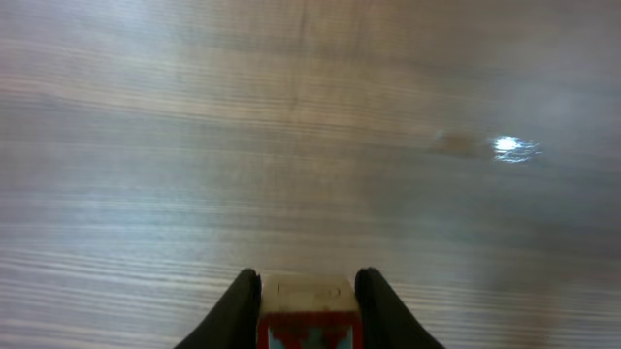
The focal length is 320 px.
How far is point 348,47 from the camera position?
199 mm

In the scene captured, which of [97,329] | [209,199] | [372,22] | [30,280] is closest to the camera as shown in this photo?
[372,22]

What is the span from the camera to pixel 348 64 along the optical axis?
0.667ft

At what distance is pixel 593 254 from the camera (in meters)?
0.270

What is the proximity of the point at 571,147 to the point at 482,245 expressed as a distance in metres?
0.099

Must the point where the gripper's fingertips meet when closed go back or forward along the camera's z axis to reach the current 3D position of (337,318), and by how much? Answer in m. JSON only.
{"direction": "back", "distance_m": 0.018}

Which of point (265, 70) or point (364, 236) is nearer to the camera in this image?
point (265, 70)

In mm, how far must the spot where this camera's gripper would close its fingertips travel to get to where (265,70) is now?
150

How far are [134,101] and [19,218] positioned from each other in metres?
0.135

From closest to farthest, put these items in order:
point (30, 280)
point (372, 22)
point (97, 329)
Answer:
point (372, 22), point (30, 280), point (97, 329)

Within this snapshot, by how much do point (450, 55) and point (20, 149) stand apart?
0.298 metres

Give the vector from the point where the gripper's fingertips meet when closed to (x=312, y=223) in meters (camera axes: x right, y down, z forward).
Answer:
(0.002, 0.004, 0.151)

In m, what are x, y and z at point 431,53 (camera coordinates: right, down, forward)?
(0.077, -0.079, 0.203)

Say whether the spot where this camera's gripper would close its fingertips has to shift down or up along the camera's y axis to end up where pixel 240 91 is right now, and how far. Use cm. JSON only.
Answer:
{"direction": "up", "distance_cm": 8.9}

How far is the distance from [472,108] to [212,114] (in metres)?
0.178

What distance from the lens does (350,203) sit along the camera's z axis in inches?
9.48

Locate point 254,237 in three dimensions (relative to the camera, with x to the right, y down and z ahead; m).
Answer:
(-0.045, 0.050, 0.249)

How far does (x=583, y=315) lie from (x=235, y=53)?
386 mm

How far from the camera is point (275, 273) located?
26.3cm

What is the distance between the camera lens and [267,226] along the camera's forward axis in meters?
0.246

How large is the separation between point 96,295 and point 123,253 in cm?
5.3

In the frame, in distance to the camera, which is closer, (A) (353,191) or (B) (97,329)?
(A) (353,191)

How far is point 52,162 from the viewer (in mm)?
220

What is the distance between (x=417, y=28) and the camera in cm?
19.7

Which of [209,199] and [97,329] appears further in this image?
[97,329]

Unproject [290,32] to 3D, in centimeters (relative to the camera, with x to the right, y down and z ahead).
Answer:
(-1.3, -8.9, 19.5)

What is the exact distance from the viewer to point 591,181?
24.3 centimetres
